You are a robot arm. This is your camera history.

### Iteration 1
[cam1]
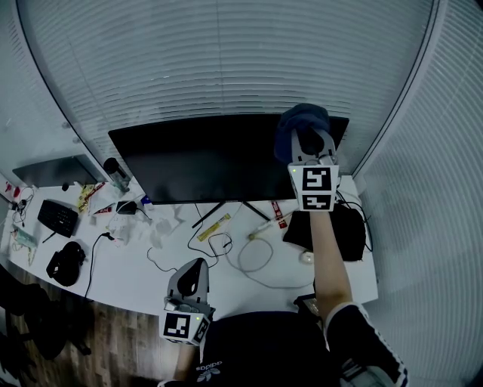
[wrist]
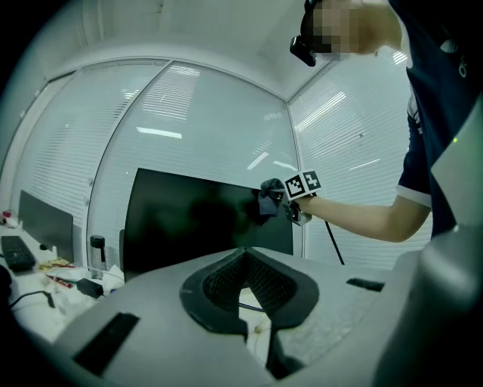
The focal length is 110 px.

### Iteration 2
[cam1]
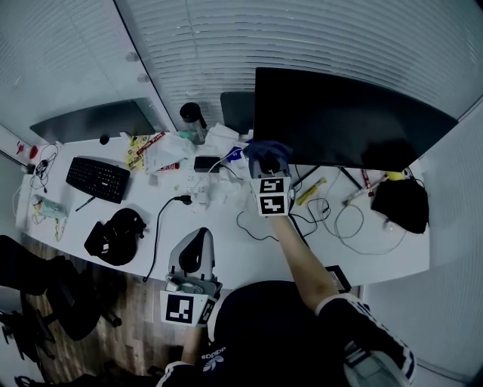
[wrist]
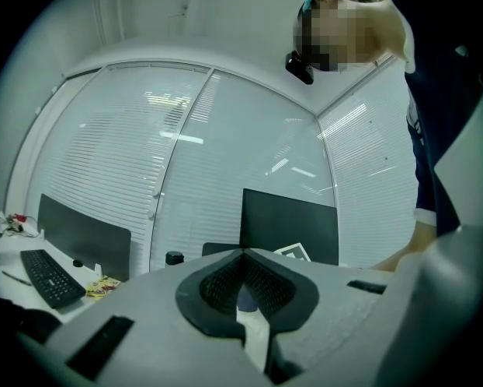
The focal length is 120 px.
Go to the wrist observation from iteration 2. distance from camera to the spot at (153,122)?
Around 521 mm
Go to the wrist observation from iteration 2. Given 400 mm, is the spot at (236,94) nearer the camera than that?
No
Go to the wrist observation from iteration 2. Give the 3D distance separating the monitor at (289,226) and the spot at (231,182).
Around 353 mm
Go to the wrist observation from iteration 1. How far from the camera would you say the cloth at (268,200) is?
Around 437 mm
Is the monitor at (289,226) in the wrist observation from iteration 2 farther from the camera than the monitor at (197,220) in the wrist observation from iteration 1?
Yes
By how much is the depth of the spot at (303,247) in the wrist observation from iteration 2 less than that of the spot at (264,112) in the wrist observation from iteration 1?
427 mm
